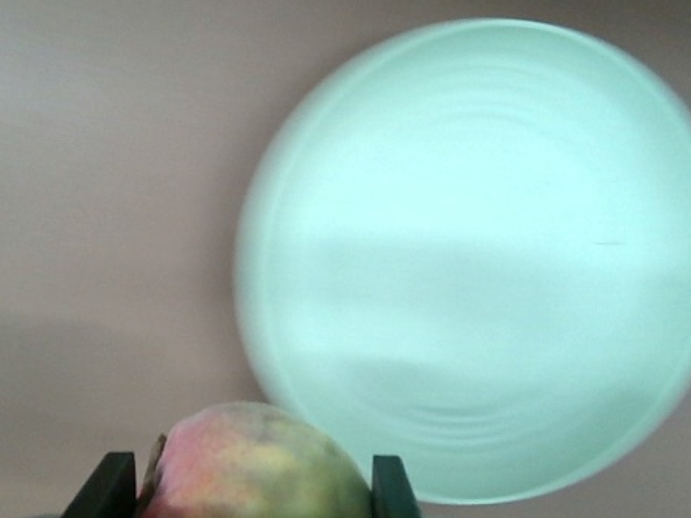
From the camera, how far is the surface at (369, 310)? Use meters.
0.295 meters
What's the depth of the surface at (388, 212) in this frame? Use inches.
11.5 inches
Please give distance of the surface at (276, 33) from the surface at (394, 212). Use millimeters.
100 millimeters
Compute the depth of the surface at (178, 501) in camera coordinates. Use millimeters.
131 millimeters
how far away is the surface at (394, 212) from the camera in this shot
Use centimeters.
29.2 centimeters
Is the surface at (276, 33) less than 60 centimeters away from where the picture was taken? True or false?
True
